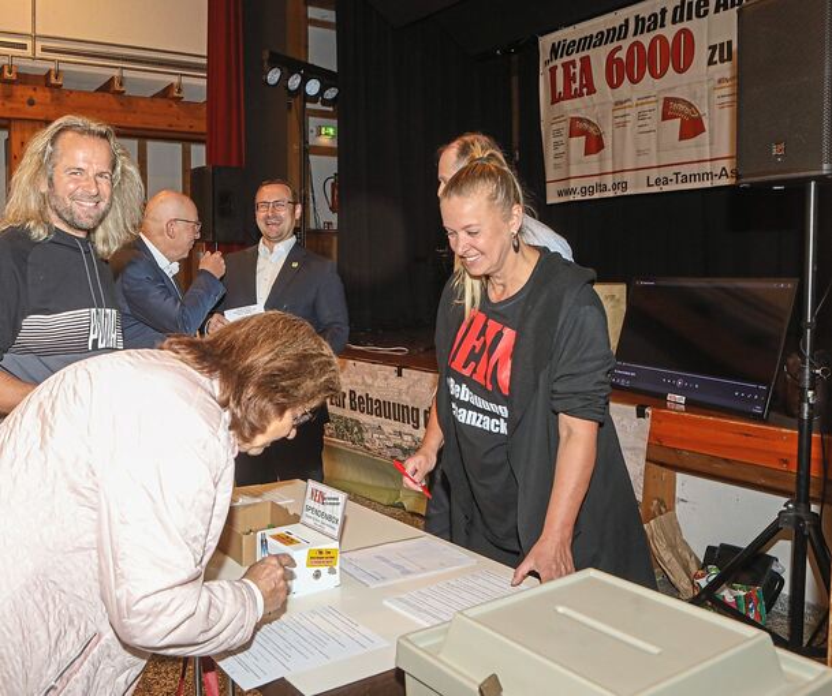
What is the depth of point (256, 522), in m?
1.729
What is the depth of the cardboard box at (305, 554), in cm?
152.0
